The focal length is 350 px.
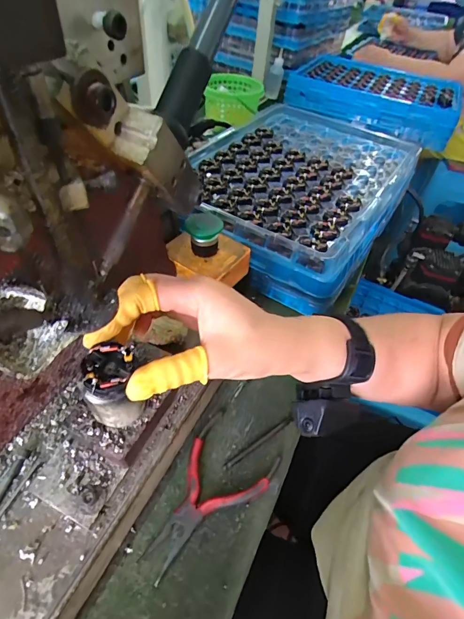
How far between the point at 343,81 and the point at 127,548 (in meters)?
1.041

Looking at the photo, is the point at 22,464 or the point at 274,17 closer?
the point at 22,464

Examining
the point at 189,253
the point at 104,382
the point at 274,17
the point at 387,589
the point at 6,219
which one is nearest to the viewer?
the point at 6,219

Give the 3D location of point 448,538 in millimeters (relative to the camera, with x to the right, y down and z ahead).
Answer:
(129, 137, 208)

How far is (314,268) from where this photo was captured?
393 millimetres

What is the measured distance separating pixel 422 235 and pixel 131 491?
944 millimetres

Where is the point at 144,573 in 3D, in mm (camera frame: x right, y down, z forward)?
(-62, 186, 245)

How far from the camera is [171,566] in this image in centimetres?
24.9

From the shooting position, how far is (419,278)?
2.792ft

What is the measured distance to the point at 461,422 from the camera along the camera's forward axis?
0.249 metres

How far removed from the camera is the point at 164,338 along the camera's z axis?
0.302m

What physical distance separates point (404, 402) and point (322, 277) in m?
0.148

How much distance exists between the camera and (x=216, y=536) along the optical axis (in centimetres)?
26.2

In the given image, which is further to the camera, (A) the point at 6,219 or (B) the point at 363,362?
(B) the point at 363,362

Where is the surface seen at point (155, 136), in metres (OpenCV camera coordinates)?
(-0.031, -0.069, 0.140)

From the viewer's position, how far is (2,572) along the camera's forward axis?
201 mm

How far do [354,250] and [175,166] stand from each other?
295mm

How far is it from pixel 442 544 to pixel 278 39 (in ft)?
3.439

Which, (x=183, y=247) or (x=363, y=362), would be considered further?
(x=183, y=247)

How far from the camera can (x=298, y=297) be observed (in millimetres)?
400

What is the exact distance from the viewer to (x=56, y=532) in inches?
8.47

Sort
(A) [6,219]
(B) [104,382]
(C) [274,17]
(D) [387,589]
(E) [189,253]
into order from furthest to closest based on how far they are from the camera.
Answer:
(C) [274,17]
(E) [189,253]
(D) [387,589]
(B) [104,382]
(A) [6,219]
